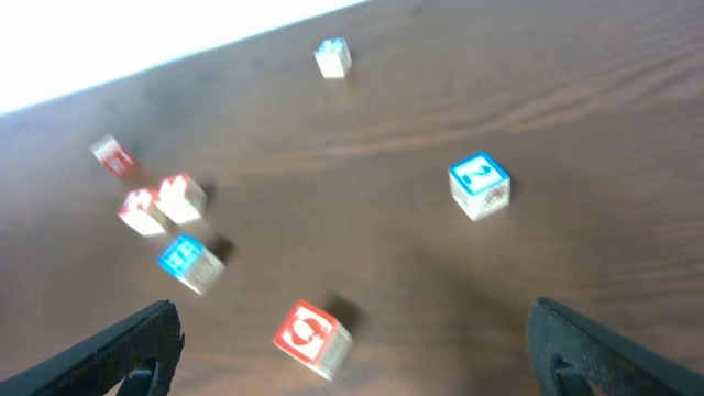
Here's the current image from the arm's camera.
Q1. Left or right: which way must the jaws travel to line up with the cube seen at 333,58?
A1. From what I can see, left.

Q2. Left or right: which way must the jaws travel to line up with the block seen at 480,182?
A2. From what I can see, right.

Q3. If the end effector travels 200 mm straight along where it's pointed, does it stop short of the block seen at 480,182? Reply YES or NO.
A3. NO

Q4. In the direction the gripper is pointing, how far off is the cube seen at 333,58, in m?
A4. The cube seen at 333,58: 0.372 m.

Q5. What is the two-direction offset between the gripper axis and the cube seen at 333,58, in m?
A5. Shift 0.020 m to the left and 0.045 m up.

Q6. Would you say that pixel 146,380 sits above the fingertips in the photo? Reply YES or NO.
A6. NO.

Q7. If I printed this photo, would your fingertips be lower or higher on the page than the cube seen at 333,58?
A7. The fingertips are lower in the photo.

